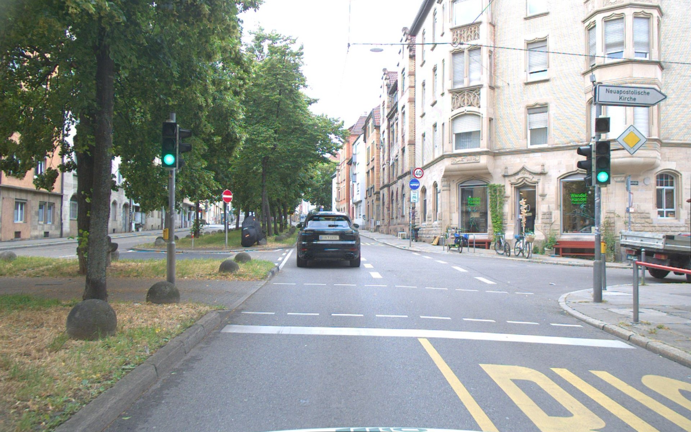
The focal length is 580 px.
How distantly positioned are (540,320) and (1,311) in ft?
25.7

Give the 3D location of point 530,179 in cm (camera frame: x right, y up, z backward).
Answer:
(941, 168, -3052)

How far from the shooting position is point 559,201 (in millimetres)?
29583

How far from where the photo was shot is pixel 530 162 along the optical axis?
1202 inches

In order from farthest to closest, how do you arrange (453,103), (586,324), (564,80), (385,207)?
(385,207)
(453,103)
(564,80)
(586,324)

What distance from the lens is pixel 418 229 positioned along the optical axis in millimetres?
38802

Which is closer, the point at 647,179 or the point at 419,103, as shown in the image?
the point at 647,179

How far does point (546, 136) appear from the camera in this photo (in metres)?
30.7

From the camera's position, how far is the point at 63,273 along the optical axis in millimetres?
13754

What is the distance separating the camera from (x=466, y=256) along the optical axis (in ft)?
84.8

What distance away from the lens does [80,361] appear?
5.01 meters

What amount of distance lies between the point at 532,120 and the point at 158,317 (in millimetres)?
26952

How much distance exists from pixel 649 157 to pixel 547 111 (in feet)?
18.2

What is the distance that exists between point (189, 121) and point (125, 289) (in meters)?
4.17

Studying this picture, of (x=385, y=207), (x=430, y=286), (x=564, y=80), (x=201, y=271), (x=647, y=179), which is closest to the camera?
(x=430, y=286)

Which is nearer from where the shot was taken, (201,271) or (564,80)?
(201,271)

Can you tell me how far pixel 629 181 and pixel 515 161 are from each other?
5.77 meters

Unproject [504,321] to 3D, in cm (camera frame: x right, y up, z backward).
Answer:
(238, -162, -906)

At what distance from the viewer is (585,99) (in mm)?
28892

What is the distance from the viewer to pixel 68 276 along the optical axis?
44.2 ft

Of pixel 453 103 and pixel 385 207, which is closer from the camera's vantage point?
pixel 453 103

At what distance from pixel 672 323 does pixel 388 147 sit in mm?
48563

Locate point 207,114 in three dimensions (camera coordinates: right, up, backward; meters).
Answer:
(-2.97, 1.93, -11.97)
